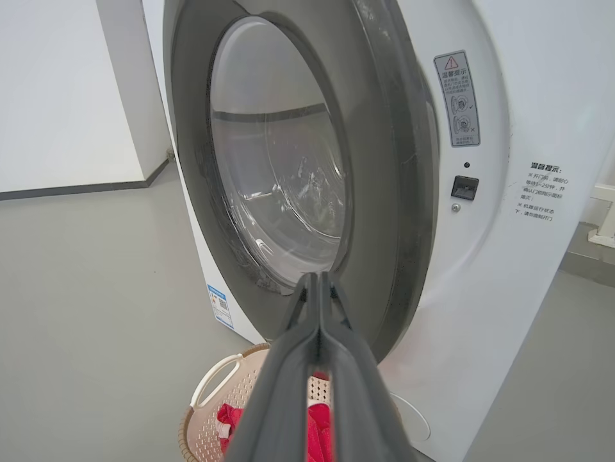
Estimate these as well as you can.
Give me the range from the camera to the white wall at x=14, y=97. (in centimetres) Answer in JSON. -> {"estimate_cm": 122.4}
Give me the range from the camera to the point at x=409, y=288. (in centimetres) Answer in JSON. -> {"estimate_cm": 19.9}
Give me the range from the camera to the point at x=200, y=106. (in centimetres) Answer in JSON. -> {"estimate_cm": 44.4}
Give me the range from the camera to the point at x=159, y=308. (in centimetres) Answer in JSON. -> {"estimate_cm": 83.0}
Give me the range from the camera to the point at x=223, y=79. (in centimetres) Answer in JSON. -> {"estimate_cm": 40.2}
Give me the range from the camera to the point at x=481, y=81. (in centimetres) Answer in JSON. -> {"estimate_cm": 26.1}
